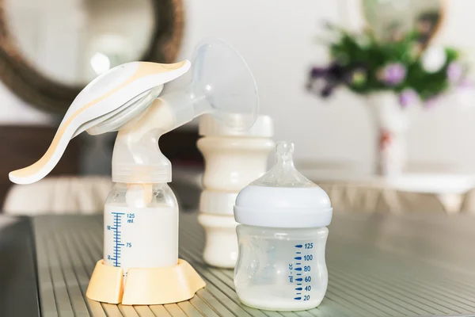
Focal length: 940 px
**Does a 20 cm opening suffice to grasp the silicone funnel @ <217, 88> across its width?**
yes

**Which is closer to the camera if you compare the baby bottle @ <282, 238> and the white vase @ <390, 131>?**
The baby bottle sits closer.

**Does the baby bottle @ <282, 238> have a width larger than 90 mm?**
no

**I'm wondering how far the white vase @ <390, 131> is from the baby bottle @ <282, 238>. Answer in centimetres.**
Around 149.9 cm.

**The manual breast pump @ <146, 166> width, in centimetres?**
My estimate is 14.6 cm.

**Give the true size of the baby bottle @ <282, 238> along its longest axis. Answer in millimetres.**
Best guess, 118 mm.

